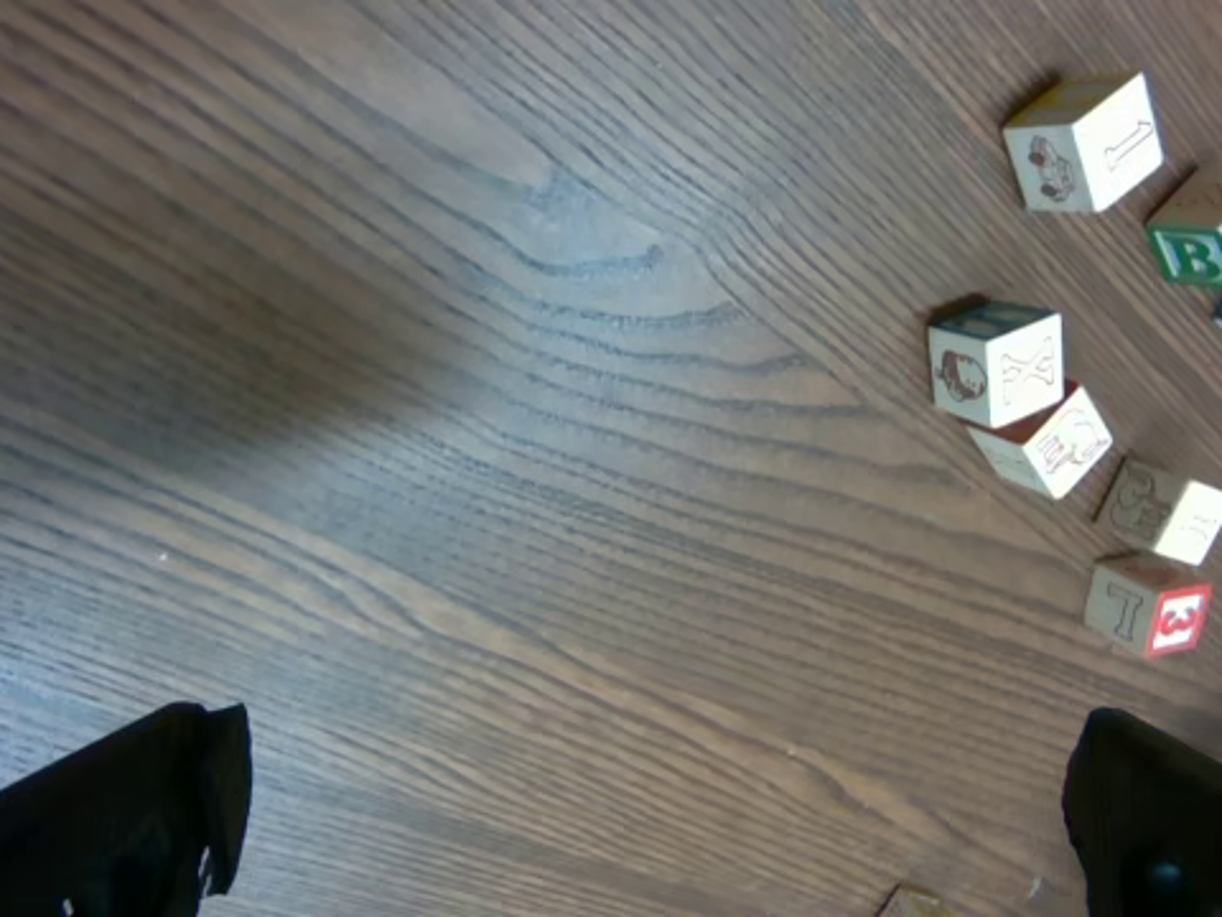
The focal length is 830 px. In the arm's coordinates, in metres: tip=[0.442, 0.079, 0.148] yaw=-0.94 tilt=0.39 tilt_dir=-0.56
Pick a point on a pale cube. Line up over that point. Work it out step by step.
Pale cube: pixel (999, 342)
Going straight down, the gripper lands at: (428, 416)
Offset right in the image ≈ 0.176 m
Offset up in the image ≈ 0.017 m
Image right, in the arm's axes = (cos(yaw), sin(yaw)) = (cos(-0.94), sin(-0.94)) = (0.590, -0.808)
Image up, in the arm's axes = (-sin(yaw), cos(yaw)) = (0.808, 0.590)
Move = offset right × image right + offset up × image up = 0.176 × (0.590, -0.808) + 0.017 × (0.808, 0.590) = (0.118, -0.132) m
Target = tip + move = (0.442, 0.079) + (0.118, -0.132) = (0.560, -0.053) m
Length of the move = √(0.118² + (-0.132)²) = 0.177 m
Lined up before moving (within 0.02 m)? 0.177 ≥ 0.02, so no
